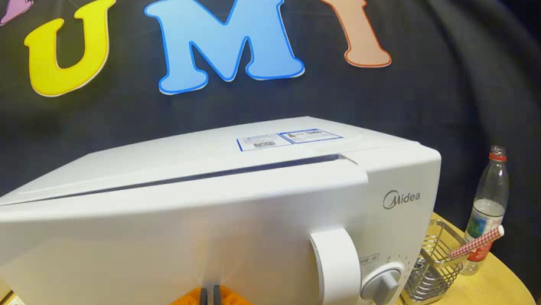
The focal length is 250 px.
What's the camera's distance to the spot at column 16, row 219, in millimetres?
93
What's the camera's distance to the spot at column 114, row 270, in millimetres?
112
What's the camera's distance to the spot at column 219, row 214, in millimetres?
113
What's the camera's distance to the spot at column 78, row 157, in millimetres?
476
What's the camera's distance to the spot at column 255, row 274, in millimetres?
126
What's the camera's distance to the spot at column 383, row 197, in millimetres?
129
